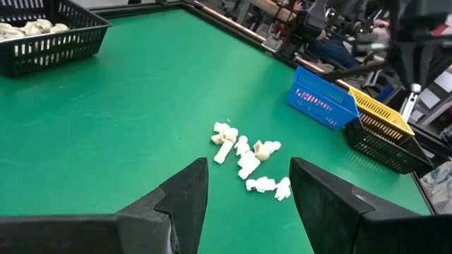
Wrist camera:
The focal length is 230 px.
What's the offset between my fingertips and the black tray at (x=32, y=53), per axis of my own frame? Use a full sentence.
Relative to the jaws and in their own frame, the black tray at (x=32, y=53) is 23.6 cm to the left, 4.6 cm up and 17.7 cm forward.

